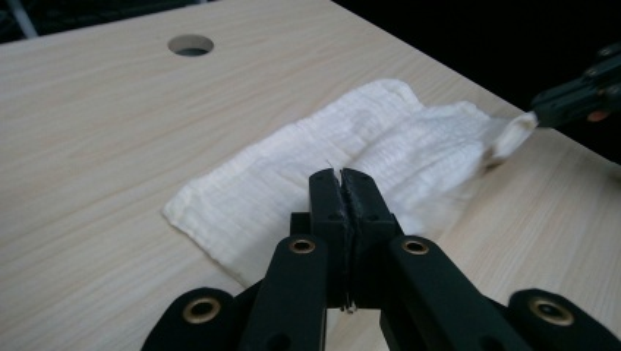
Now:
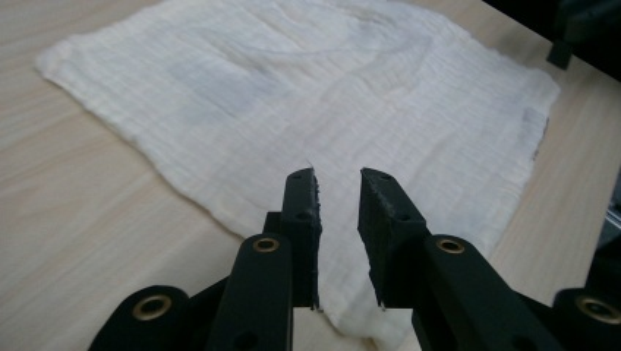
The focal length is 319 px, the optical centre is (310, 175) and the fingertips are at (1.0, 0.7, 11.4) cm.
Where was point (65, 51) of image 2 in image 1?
[187, 197]
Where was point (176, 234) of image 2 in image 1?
out of view
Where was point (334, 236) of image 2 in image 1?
out of view
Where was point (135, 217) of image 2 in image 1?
out of view
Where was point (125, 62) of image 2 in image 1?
[235, 202]
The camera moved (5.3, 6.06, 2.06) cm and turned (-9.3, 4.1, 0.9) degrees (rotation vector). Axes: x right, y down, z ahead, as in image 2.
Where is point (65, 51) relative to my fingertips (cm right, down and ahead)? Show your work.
Match in image 1: (187, 197)
Lens distortion: small
Corrected for the turn = (187, 197) rotated by (9.3, -4.1, -0.9) degrees = (160, 147)
Disparity in y = 147 - 51 = 96 px
Pixels from centre = 147 - 175 = -28 px
Depth = (focal length * move down - pixels from centre * move ahead) / disparity = (319 * 6.06 - (-28) * 2.06) / 96 = (1933.14 - (-57.68)) / 96 = 1990.82 / 96 = 20.7 cm
Right of the camera ~ -16.1 cm
Down from the camera ~ -8.2 cm
From the fingertips = (right, down, depth) - fingertips = (-16.1, -8.2, 20.7) - (1.0, 0.7, 11.4) = (-17.1, -8.9, 9.3) cm
Between the fingers? no
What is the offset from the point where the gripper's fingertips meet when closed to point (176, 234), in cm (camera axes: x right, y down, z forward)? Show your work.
Match in image 1: out of view, so can't triangulate
Depth by eye ~ 16.4 cm
Right of the camera = (x - centre x) * depth / focal length = (176 - 310) * 16.4 / 319 = -6.9 cm
Down from the camera = (y - centre y) * depth / focal length = (234 - 175) * 16.4 / 319 = 3.0 cm
From the fingertips = (right, down, depth) - fingertips = (-6.9, 3.0, 16.4) - (1.0, 0.7, 11.4) = (-7.9, 2.3, 5.0) cm
Between the fingers? no
